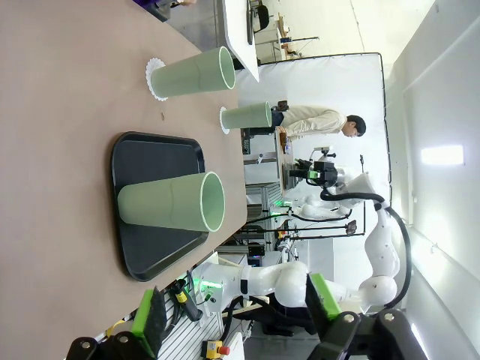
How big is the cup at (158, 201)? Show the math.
Real size ≈ 17.0 cm
Endpoints: (117, 201), (223, 201)
Apparent size = 223 - 117 = 106 px
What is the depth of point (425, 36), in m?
2.42
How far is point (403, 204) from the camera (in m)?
3.52
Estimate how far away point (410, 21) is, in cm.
284.3
